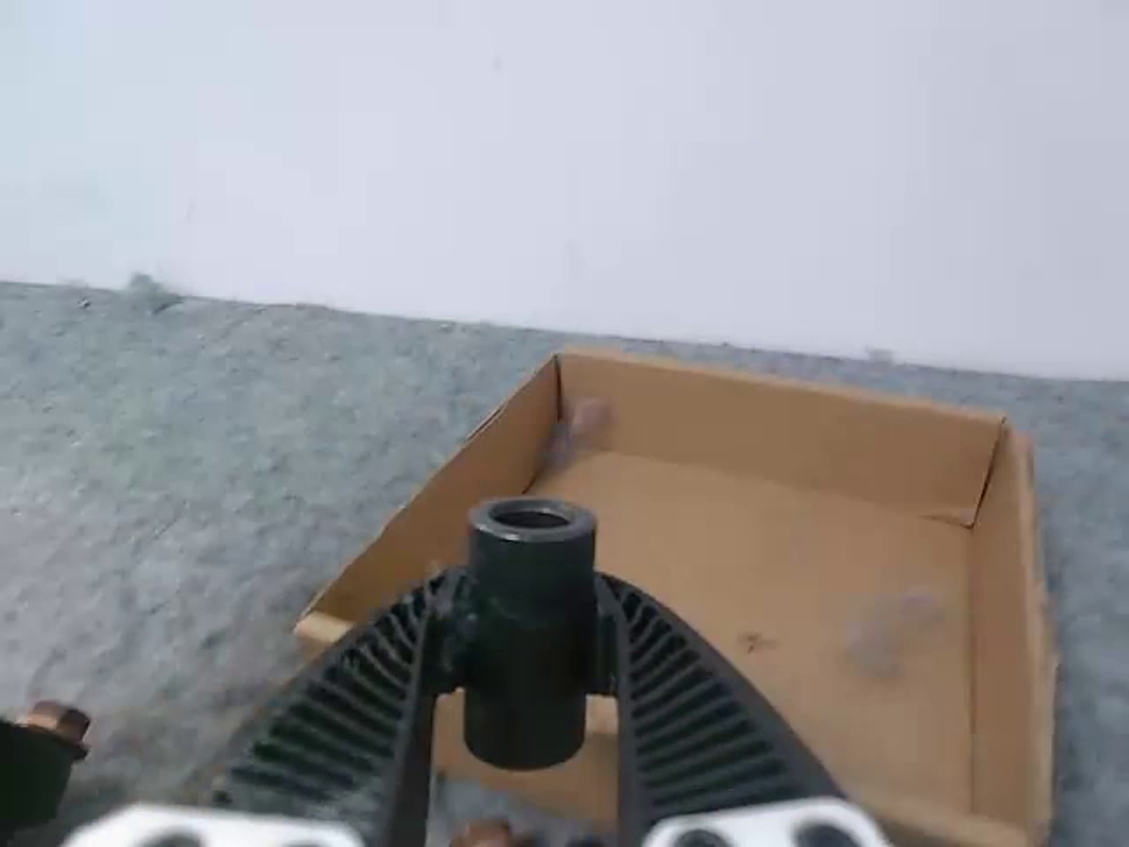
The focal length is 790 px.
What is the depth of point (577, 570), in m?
0.109
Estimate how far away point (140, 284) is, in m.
0.466
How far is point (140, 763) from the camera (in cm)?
20.9
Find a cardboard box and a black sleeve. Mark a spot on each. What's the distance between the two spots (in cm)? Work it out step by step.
Cardboard box: pixel (777, 415), depth ≈ 28.2 cm
Black sleeve: pixel (530, 620), depth ≈ 10.8 cm
Difference in the image plane ≈ 8.2 cm
Depth difference = 28.2 - 10.8 = 17.4 cm
Total distance = sqrt(difference in the image plane^2 + depth difference^2) = sqrt(8.2^2 + 17.4^2) = 19.2 cm
